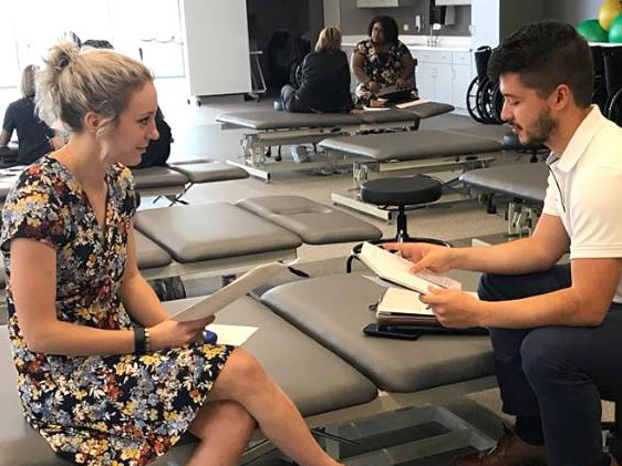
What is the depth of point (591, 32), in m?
8.469
